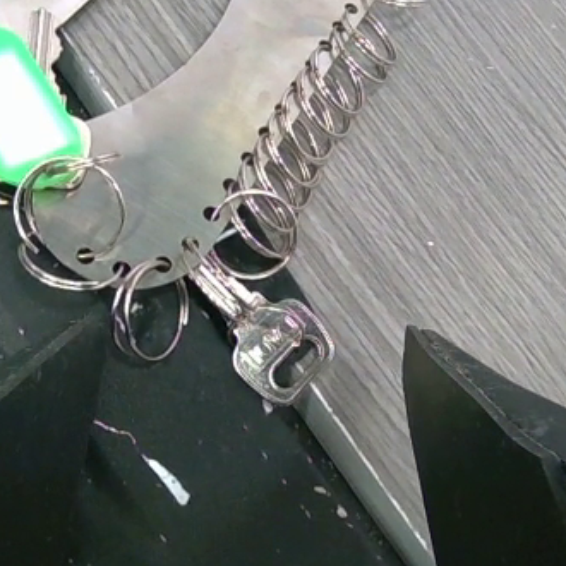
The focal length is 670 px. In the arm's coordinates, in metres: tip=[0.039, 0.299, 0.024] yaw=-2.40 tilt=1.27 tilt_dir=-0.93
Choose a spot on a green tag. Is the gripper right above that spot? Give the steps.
Green tag: pixel (12, 114)
Going straight down, the gripper lands at: (234, 357)
Offset right in the image ≈ -0.056 m
Offset up in the image ≈ 0.050 m
Image right, in the arm's axes = (cos(yaw), sin(yaw)) = (cos(-2.40), sin(-2.40)) = (-0.737, -0.675)
Image up, in the arm's axes = (-sin(yaw), cos(yaw)) = (0.675, -0.737)
Move = offset right × image right + offset up × image up = -0.056 × (-0.737, -0.675) + 0.050 × (0.675, -0.737) = (0.075, 0.001) m
New position = tip + move = (0.039, 0.299) + (0.075, 0.001) = (0.114, 0.300) m
Length of the move = √(0.075² + 0.001²) = 0.075 m
Lined up (within 0.02 m)? 0.075 ≥ 0.02, so no
